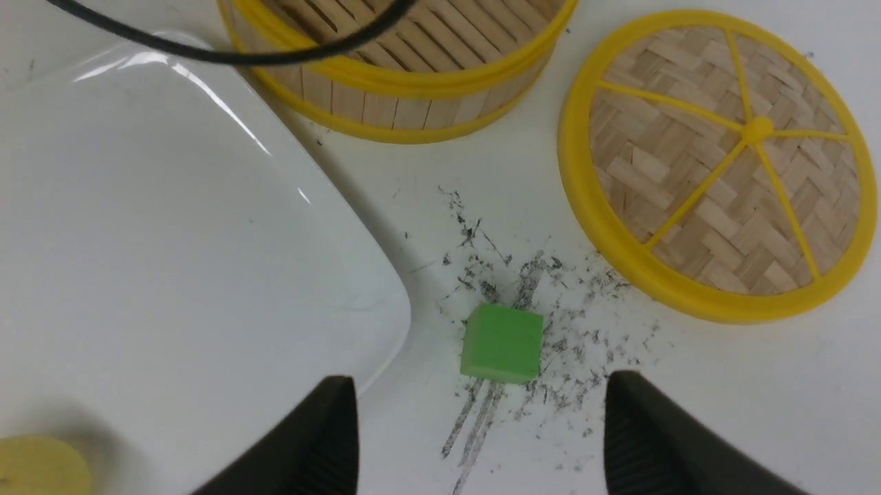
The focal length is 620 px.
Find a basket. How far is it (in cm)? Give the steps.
Location: (717, 174)
Edge pixels: (597, 50), (838, 291)
Size in pixels = sqrt((838 - 597)^2 + (291 - 50)^2) = 341 px
True size: about 21.9 cm
Depth = focal length * true size / size in pixels = 620 * 21.9 / 341 = 39.8 cm
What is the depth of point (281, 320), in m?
0.34
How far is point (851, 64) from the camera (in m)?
0.49
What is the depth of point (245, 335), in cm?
33.5
